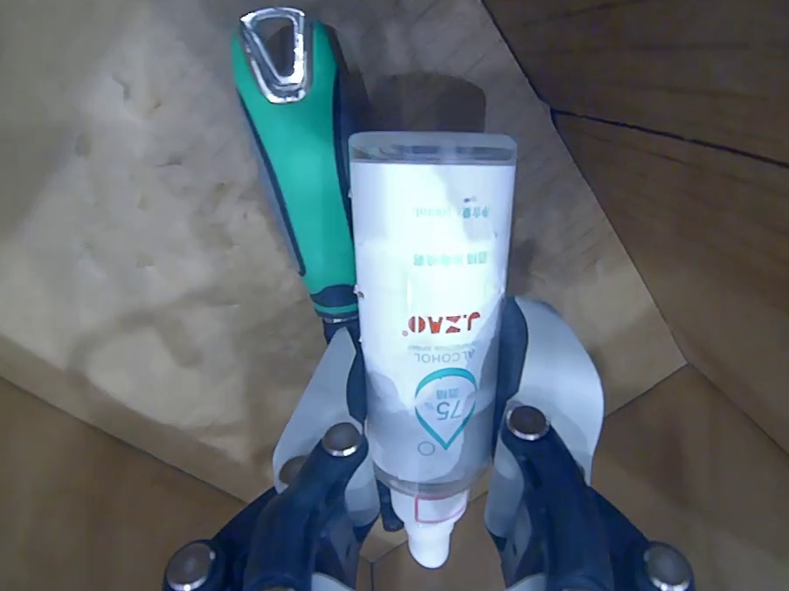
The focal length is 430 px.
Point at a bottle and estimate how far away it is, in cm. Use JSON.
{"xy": [432, 198], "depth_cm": 9.3}
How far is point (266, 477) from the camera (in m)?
0.211
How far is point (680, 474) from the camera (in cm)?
18.9
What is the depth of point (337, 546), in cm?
7.6
